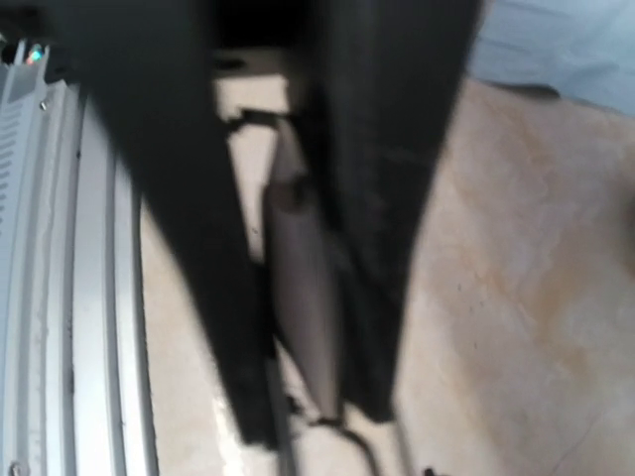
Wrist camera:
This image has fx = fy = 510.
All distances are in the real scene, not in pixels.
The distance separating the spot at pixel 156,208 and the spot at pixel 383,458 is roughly 186 mm.
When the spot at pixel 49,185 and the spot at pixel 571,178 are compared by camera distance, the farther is the spot at pixel 49,185.
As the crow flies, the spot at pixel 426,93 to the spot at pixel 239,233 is 31 mm.
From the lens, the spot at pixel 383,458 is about 210 mm away.
